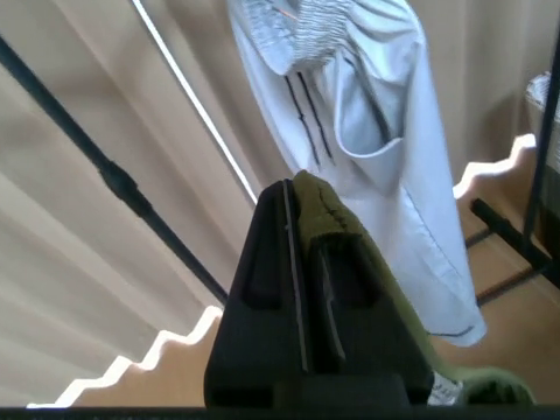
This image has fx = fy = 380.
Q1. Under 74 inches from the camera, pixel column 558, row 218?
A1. Yes

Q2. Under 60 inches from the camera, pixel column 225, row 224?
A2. Yes

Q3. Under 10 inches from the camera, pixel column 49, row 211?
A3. No

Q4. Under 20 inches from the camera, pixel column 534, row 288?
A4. No

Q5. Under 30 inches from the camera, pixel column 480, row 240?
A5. No

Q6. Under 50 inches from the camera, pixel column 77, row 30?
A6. Yes

